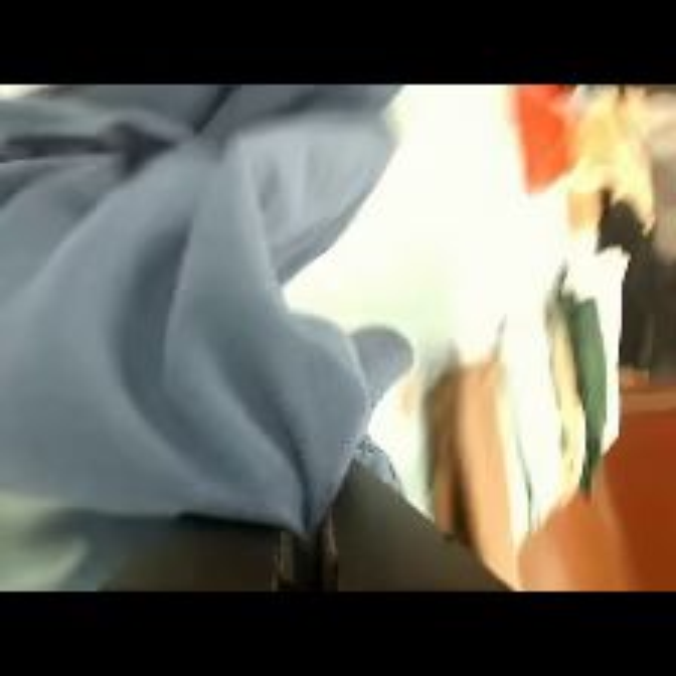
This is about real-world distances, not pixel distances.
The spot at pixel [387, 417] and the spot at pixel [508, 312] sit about 426mm from each other.
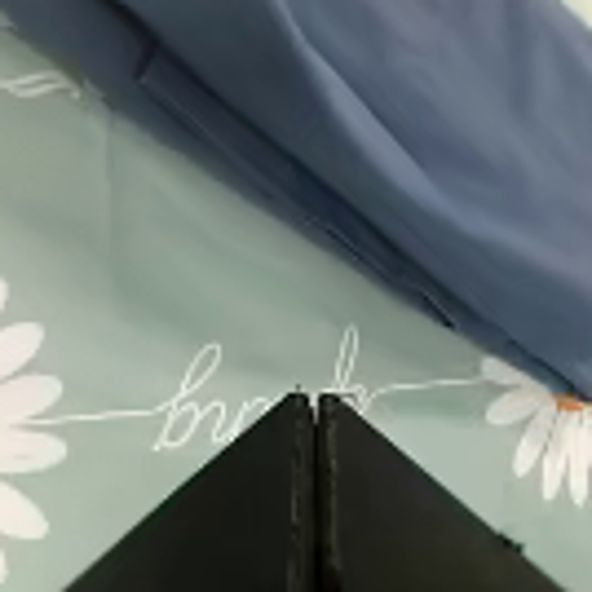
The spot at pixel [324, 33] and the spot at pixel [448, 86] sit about 64mm from each other.
